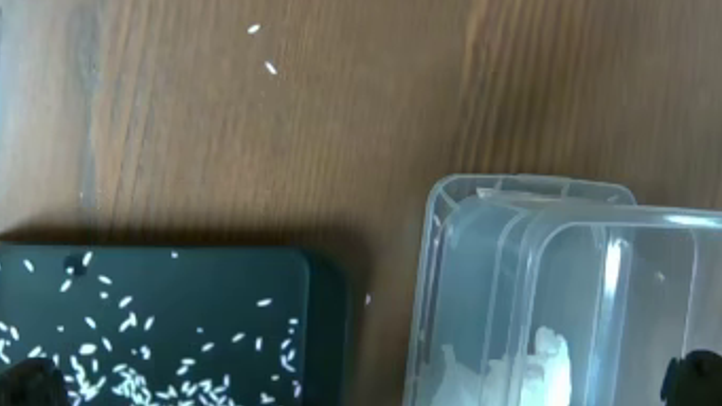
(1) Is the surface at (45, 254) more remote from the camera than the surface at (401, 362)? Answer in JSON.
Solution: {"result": false}
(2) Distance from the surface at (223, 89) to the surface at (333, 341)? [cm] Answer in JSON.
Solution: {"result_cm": 14.8}
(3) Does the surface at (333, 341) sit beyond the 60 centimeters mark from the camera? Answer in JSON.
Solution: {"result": false}
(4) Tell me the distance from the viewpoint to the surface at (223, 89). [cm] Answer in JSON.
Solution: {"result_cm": 34.4}
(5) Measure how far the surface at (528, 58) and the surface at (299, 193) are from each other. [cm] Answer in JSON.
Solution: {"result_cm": 15.6}
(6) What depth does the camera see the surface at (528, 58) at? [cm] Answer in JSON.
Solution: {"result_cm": 39.8}
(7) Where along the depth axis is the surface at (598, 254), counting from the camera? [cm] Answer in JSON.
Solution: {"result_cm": 42.8}
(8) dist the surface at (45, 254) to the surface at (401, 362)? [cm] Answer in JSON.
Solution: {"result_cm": 20.0}
